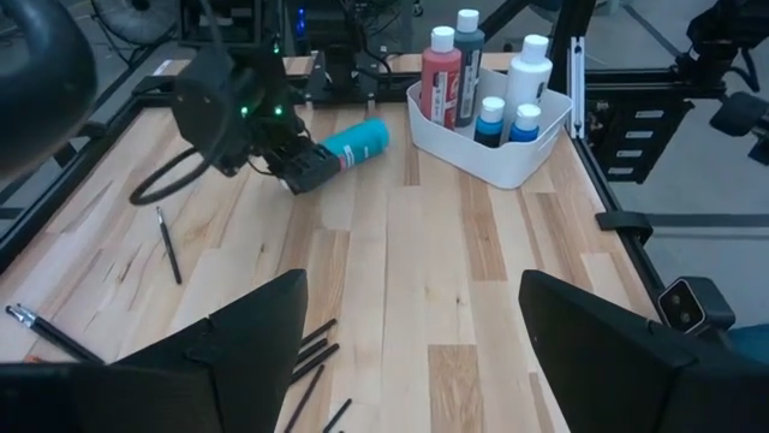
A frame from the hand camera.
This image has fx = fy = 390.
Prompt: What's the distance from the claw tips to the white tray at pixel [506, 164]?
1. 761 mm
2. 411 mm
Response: 2.

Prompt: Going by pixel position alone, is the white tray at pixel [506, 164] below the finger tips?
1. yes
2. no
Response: 2.

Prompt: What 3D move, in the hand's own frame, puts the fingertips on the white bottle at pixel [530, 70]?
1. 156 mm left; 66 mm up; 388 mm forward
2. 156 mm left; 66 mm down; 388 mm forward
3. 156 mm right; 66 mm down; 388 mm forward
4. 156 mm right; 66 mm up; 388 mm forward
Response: 4.

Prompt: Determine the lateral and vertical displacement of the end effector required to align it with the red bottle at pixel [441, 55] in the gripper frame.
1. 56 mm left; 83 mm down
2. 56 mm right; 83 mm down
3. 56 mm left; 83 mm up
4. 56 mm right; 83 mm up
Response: 4.

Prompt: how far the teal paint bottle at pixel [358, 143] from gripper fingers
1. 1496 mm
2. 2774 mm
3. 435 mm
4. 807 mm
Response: 3.

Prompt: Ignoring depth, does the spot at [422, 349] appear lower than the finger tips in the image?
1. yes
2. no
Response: 1.

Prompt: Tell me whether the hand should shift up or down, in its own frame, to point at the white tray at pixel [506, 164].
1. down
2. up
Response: 1.

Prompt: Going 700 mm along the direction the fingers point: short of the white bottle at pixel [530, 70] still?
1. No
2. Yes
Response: 1.

